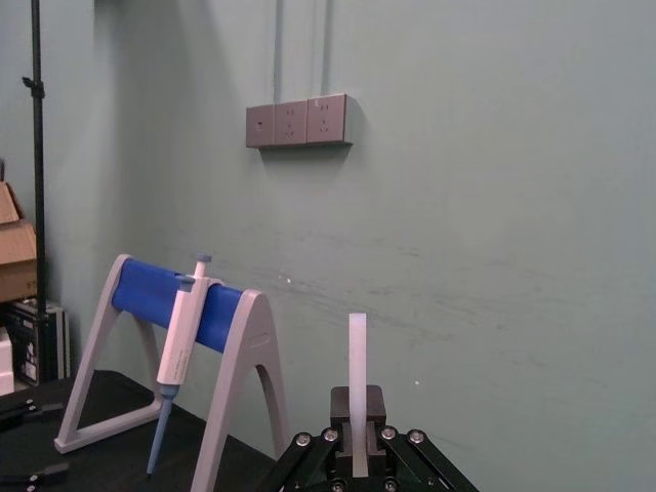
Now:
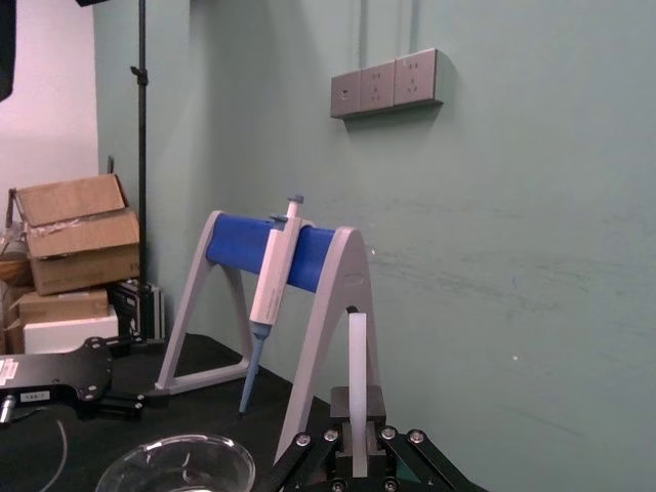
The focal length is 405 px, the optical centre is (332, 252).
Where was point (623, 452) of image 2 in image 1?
[502, 463]
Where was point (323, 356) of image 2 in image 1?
[230, 415]
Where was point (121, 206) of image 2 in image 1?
[14, 218]
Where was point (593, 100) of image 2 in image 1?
[478, 158]
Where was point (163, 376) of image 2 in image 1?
[64, 431]
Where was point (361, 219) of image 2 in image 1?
[276, 248]
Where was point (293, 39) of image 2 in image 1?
[208, 62]
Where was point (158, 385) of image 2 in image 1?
[58, 442]
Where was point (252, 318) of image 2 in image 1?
[160, 378]
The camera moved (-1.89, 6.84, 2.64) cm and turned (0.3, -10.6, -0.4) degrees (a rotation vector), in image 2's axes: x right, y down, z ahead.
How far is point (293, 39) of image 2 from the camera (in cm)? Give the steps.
Match in image 1: (208, 62)
Lens distortion: small
Without the rotation = (208, 62) rotated by (-0.3, 10.6, 0.4) degrees = (288, 71)
Parallax in y = 71 - 39 = 32 px
Pixels from centre = 71 - 252 = -181 px
Depth = (focal length × move down - pixels from centre × move ahead) / parallax = (405 × 6.84 - (-181) × 2.64) / 32 = (2770.2 - (-477.84)) / 32 = 3248.04 / 32 = 101.5 cm
